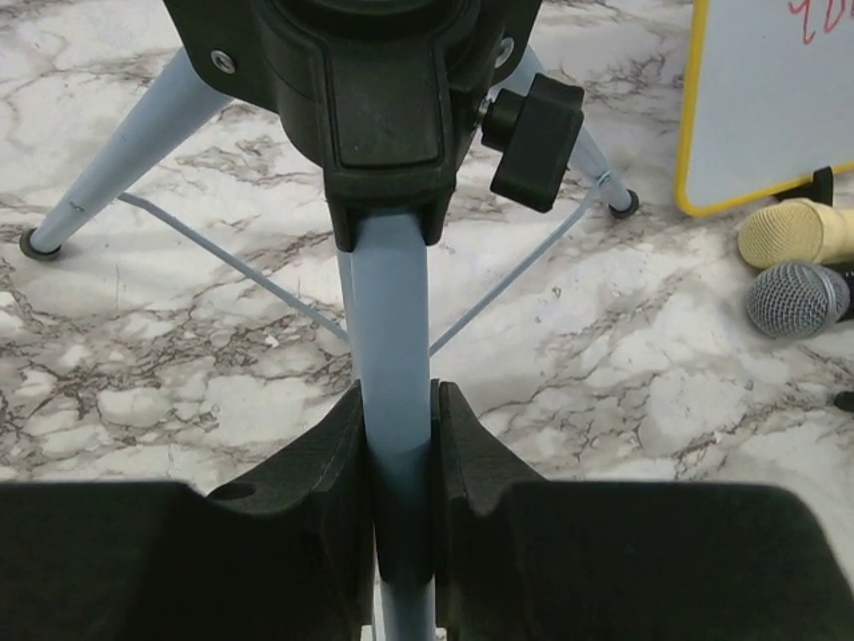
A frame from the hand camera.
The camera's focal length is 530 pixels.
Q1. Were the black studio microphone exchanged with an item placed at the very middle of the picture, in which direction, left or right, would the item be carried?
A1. right

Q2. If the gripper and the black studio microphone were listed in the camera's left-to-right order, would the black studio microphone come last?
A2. yes

